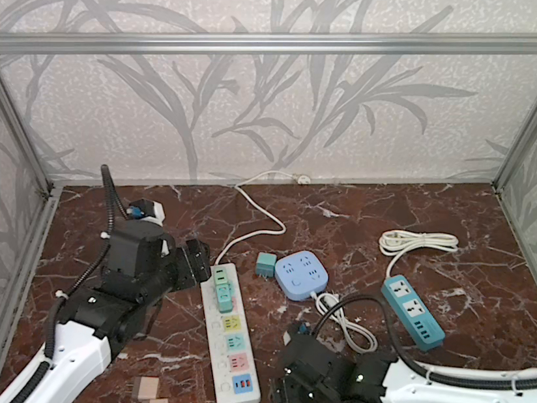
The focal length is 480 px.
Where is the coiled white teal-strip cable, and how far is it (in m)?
(391, 241), 1.101 m
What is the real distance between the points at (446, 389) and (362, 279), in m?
0.537
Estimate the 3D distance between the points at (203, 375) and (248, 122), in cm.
59.2
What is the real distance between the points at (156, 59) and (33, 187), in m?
0.501
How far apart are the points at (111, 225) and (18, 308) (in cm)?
57.9
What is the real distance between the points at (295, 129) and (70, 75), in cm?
52.7
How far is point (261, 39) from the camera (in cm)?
98.2
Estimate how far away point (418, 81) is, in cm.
107.0
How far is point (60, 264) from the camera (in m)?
1.089
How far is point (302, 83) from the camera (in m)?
1.072
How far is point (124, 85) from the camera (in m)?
1.070
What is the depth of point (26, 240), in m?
1.198
